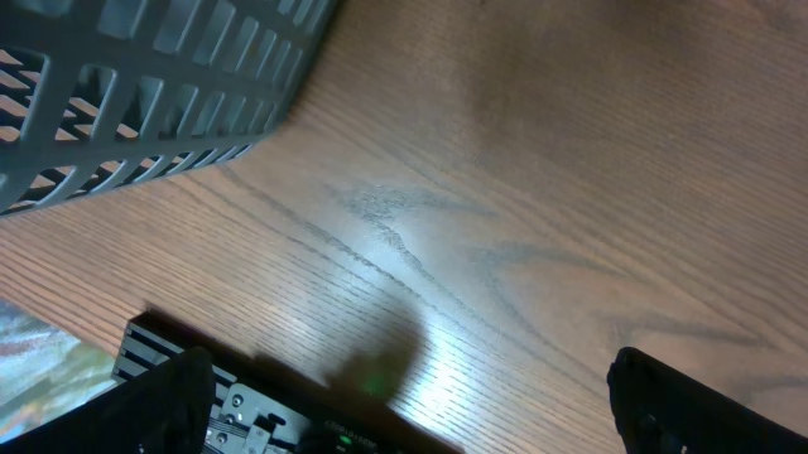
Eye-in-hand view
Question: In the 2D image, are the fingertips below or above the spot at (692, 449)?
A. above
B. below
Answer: A

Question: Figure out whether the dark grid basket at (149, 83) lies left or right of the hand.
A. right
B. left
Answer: B

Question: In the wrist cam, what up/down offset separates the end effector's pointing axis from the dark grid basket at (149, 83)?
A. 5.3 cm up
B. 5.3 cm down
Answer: A

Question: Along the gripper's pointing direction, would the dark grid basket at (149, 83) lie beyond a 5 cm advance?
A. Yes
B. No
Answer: A

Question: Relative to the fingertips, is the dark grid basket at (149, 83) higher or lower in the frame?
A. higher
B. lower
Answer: A

